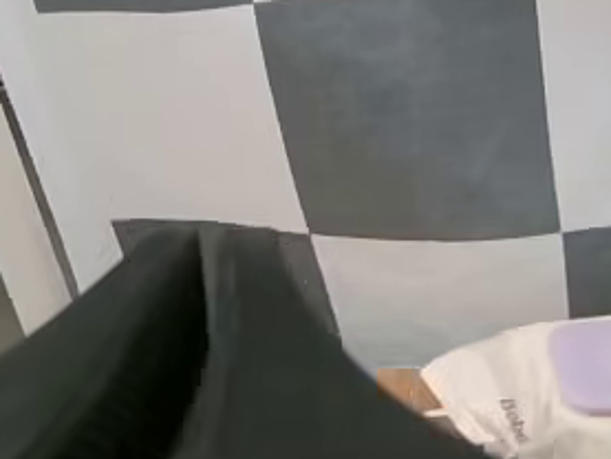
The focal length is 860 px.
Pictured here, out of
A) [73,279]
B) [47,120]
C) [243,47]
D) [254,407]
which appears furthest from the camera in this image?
[73,279]

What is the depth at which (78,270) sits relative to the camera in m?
0.583

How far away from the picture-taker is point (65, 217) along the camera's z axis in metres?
0.567

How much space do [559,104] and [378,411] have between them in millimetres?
416

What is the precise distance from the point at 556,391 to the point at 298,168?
196mm

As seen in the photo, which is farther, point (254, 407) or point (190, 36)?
point (190, 36)

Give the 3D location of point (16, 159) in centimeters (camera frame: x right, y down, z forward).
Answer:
(-18.1, -4.4, 53.8)

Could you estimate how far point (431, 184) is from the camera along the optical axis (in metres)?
0.499

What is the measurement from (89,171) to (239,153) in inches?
4.00

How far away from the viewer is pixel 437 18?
0.448m

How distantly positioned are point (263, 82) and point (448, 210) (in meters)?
0.131

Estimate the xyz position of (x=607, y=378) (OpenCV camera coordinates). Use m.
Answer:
(0.137, 0.067, 0.397)

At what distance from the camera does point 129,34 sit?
0.481m

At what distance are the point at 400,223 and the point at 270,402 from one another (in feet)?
1.440

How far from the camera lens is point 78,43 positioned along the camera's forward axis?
49.0 centimetres

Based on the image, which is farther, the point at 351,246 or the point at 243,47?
the point at 351,246

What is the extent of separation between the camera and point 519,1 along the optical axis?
43.6cm

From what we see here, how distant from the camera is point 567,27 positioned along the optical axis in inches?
17.28

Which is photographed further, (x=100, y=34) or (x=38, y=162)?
(x=38, y=162)

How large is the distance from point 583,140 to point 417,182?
0.096 metres

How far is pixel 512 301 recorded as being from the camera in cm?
52.0

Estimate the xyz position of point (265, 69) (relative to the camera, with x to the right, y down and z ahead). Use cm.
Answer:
(-2.3, -9.1, 48.0)

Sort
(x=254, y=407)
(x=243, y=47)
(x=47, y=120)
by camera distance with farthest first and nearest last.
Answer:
(x=47, y=120)
(x=243, y=47)
(x=254, y=407)
